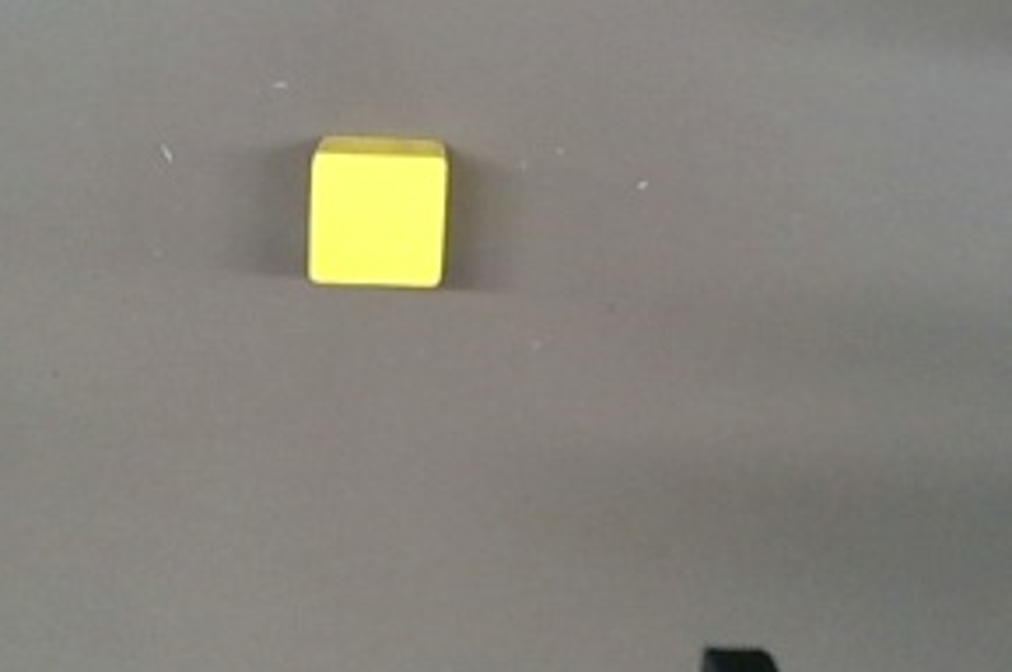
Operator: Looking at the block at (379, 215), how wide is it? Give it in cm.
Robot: 5.1 centimeters
